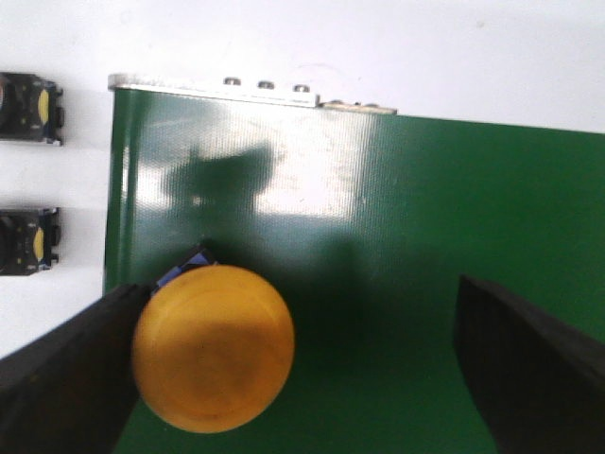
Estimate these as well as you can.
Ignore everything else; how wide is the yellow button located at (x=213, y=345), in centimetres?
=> 3.5 cm
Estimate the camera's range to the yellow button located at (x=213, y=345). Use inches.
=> 3.9 in
